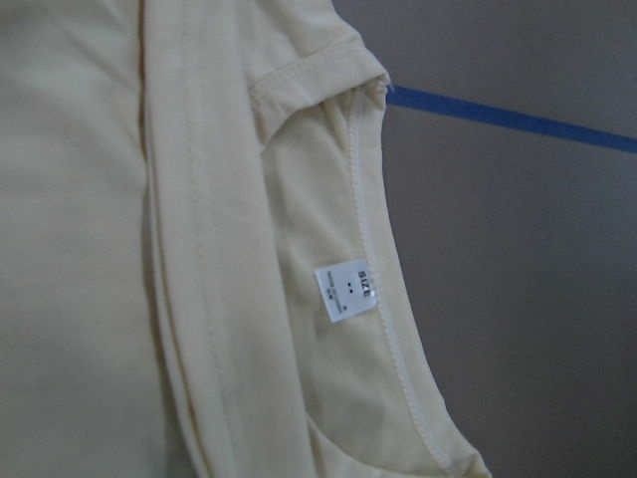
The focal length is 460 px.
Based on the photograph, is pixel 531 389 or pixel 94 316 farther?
pixel 531 389

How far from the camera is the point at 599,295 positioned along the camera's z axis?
256mm

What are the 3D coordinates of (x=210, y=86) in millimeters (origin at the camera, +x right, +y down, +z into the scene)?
(-40, -55, 168)

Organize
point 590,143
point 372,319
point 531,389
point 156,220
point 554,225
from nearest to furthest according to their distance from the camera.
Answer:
1. point 156,220
2. point 372,319
3. point 531,389
4. point 554,225
5. point 590,143

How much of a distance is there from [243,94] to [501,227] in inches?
5.58

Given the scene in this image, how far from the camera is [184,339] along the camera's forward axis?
5.74 inches

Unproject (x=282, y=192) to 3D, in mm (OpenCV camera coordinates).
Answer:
(-14, -17, 176)

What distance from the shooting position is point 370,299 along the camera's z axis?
7.29 inches

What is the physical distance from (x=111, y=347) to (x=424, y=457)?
126 millimetres

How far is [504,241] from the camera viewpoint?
0.756ft

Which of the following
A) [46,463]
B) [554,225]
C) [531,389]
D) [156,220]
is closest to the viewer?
[46,463]

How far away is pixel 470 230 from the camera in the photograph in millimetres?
221

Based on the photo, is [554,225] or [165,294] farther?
[554,225]

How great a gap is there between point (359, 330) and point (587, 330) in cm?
14.5

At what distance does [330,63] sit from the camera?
0.19m

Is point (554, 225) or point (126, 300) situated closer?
point (126, 300)

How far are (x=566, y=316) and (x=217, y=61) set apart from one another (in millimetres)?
211

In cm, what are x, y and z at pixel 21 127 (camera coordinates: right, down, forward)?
(-9.1, -3.3, 14.0)

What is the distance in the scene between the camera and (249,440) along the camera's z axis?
0.494 feet

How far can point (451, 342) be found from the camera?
20.4 cm

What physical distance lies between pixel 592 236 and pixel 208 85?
22.5 cm

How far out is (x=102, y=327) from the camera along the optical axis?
5.43 inches

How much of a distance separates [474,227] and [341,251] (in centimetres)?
7.8
